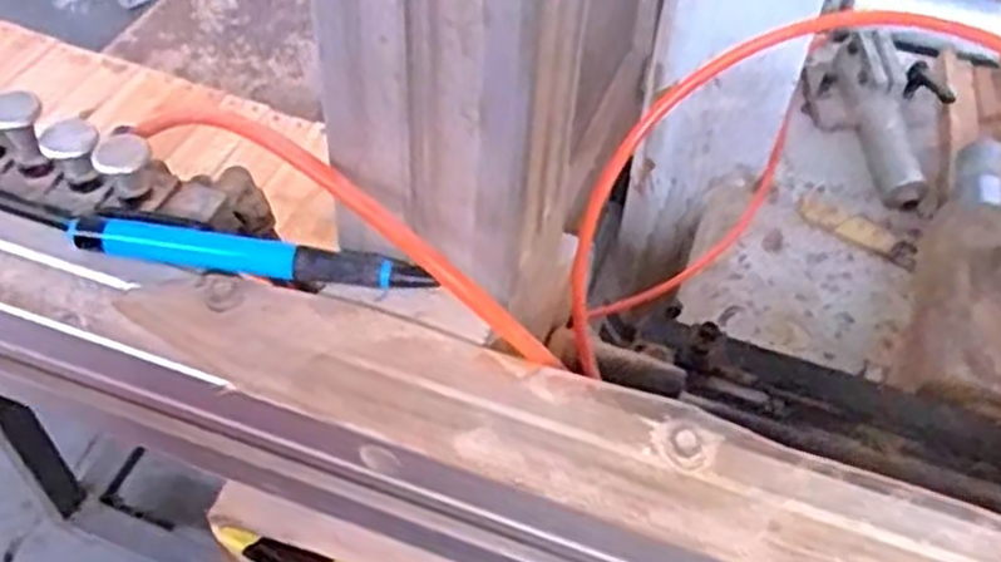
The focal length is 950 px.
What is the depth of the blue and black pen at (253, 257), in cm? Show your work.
Opposite edges: (65, 231), (438, 283)
Actual size across the line of sight ≈ 12.7 cm
Apparent size = √((438 − 65)² + (283 − 231)²) = 377 px
Depth = focal length × actual size / apparent size = 950 × 12.7 / 377 = 32.0 cm
